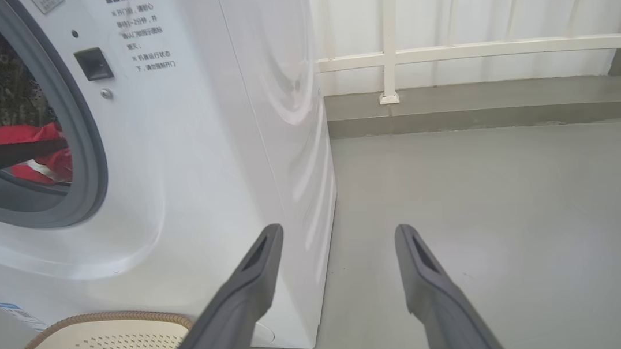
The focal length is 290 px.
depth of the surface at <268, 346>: 45.9 cm.
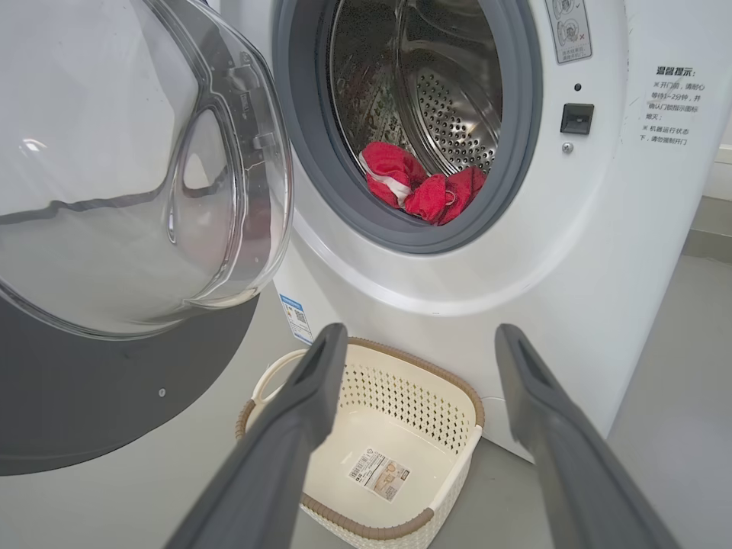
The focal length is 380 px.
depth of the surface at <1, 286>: 24.4 cm.
